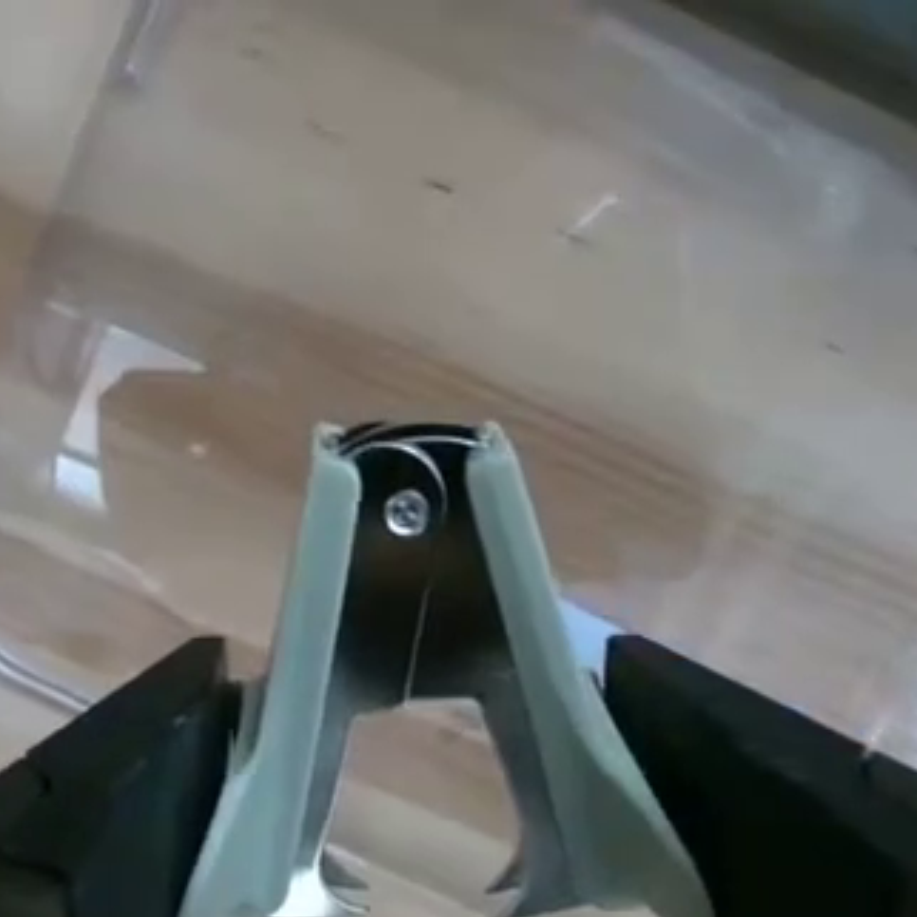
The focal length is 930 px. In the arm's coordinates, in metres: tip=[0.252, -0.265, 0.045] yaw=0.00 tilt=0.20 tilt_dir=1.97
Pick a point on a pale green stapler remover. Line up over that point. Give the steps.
Pale green stapler remover: at (408, 684)
Where the gripper would land: (428, 675)
Error right in the image ≈ -0.002 m
Error up in the image ≈ 0.003 m
Image right, in the arm's axes = (cos(yaw), sin(yaw)) = (cos(0.00), sin(0.00)) = (1.000, 0.000)
Image up, in the arm's axes = (-sin(yaw), cos(yaw)) = (0.000, 1.000)
Move = error right × image right + error up × image up = -0.002 × (1.000, 0.000) + 0.003 × (0.000, 1.000) = (-0.002, 0.003) m
New position = tip + move = (0.252, -0.265) + (-0.002, 0.003) = (0.250, -0.262) m
Length of the move = √((-0.002)² + 0.003²) = 0.004 m
Lined up to begin with (within 0.02 m)? 0.004 < 0.02, so yes
